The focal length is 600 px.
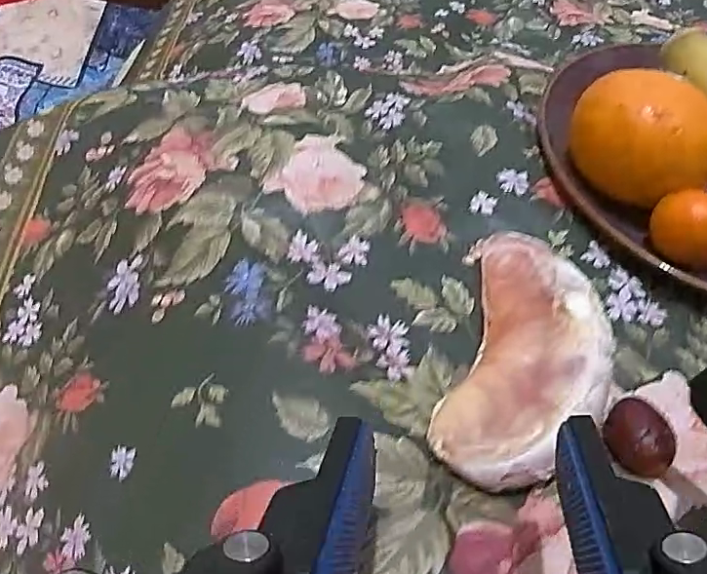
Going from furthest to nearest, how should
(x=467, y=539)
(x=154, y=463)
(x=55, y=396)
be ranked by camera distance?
(x=55, y=396) → (x=154, y=463) → (x=467, y=539)

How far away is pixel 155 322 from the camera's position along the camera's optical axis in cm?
20.3

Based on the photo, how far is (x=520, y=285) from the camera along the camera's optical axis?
7.83 inches

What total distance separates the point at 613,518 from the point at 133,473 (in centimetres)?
13.8

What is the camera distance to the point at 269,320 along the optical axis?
0.191 metres

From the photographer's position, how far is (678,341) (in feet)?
0.643

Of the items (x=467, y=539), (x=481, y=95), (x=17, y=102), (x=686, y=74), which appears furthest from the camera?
(x=17, y=102)

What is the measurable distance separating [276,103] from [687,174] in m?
0.190

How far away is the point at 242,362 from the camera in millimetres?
182

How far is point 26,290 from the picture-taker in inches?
9.90

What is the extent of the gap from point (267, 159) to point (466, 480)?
15.5cm

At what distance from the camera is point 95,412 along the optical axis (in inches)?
7.23

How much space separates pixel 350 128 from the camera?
10.83 inches

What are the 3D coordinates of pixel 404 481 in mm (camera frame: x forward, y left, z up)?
(156, -12, -52)

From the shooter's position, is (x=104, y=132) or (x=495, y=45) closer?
(x=104, y=132)

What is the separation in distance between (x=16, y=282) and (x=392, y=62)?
0.276m

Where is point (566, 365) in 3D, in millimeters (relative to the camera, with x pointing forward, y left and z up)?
(169, -63, -24)

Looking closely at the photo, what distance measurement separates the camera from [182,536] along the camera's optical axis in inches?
5.95

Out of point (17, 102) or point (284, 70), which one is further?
point (17, 102)

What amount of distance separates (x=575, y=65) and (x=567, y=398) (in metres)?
0.203

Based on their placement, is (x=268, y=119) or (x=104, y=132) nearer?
(x=268, y=119)

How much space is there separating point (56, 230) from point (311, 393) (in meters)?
0.175

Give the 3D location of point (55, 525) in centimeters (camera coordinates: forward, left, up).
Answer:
(16.0, 9.6, -7.2)
